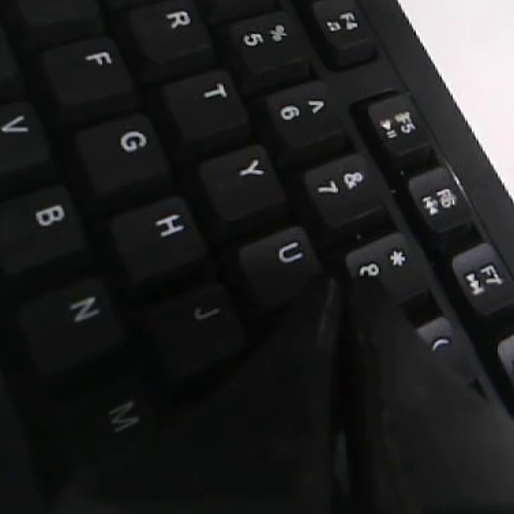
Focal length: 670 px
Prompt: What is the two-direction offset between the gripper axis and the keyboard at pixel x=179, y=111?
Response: Left 3.3 cm / up 3.7 cm.

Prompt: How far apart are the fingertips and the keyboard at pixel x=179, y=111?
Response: About 5.9 cm.

